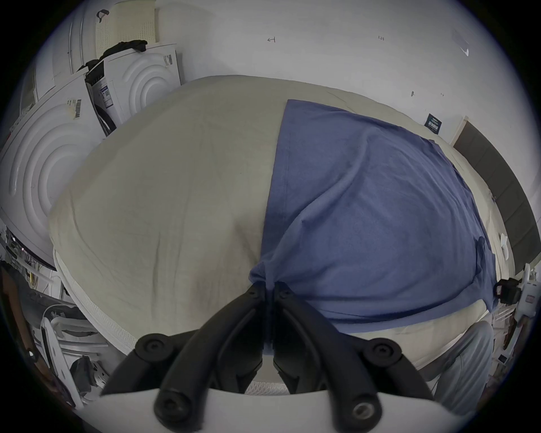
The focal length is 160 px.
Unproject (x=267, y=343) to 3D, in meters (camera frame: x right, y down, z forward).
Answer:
(-0.002, 0.096, 0.097)

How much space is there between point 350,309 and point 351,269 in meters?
0.042

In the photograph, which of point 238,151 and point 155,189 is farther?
point 238,151

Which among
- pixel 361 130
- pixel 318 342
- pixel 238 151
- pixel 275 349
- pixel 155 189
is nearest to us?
pixel 318 342

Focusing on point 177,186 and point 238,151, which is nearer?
point 177,186

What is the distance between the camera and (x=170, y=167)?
207 mm

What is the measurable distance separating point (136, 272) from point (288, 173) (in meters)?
0.220

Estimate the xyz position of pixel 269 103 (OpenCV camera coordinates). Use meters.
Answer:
(-0.003, -0.302, 0.358)

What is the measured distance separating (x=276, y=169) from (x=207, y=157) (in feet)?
0.353

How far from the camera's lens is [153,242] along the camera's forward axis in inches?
5.63

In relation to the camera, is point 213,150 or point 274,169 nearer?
point 274,169

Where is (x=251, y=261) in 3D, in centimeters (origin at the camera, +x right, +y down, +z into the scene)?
(-1.7, 4.0, 14.0)

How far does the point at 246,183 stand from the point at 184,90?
2.388 feet

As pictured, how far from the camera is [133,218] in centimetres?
15.7

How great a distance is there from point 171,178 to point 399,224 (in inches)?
12.88

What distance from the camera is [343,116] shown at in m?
0.323

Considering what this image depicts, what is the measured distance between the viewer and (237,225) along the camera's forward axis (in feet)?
0.524

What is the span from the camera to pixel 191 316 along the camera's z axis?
10.9cm

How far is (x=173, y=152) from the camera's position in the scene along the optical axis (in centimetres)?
22.8

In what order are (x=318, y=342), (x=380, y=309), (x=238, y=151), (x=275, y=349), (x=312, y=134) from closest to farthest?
(x=318, y=342)
(x=275, y=349)
(x=380, y=309)
(x=238, y=151)
(x=312, y=134)

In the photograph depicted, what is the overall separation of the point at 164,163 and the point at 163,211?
103mm

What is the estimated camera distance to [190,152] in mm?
226

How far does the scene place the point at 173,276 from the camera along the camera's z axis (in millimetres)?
126
